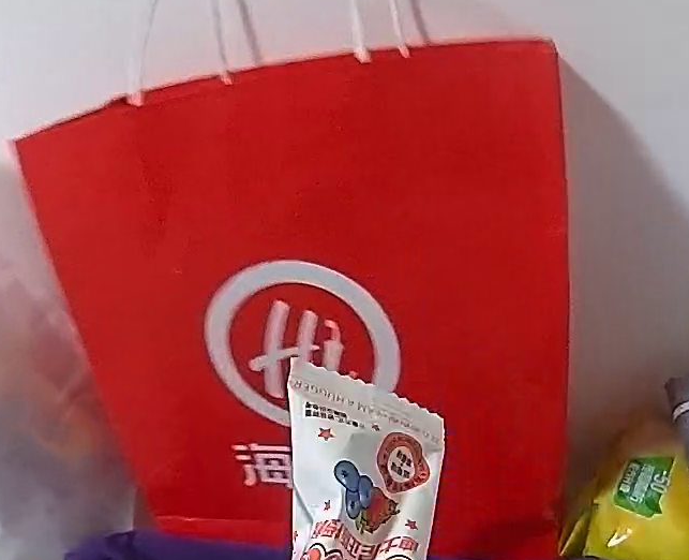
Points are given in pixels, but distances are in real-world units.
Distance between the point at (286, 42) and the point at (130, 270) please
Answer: 14.5 cm
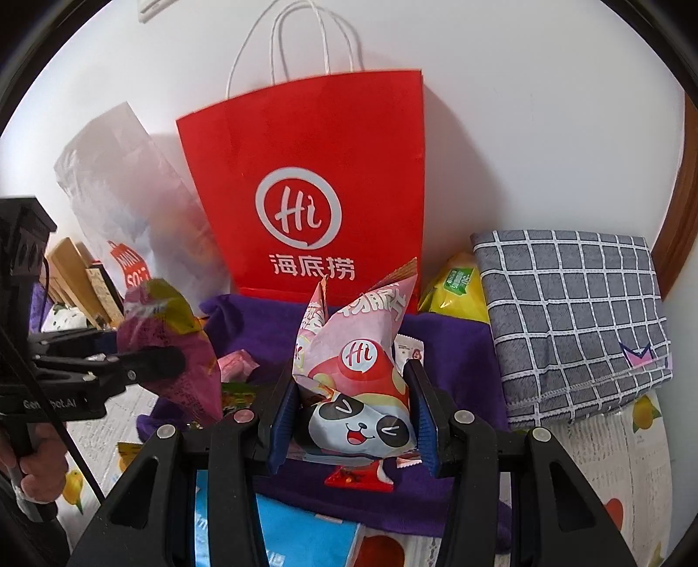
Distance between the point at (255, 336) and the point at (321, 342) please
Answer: 24.0 cm
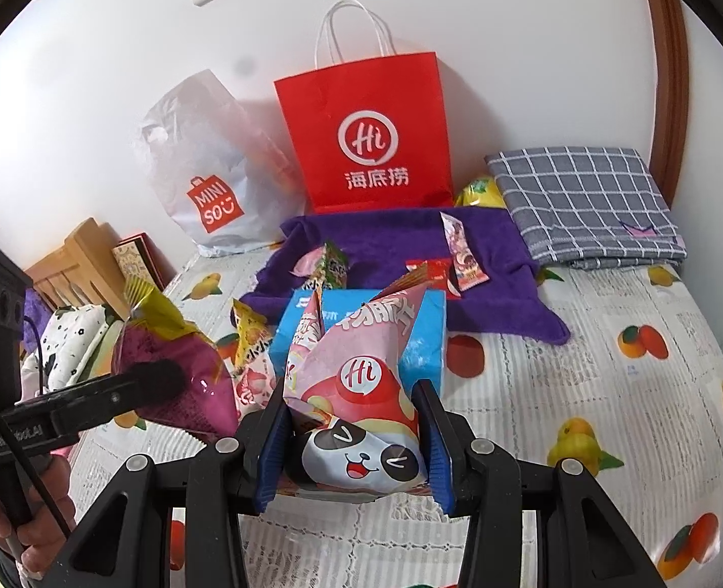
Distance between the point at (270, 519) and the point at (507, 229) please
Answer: 42.9 cm
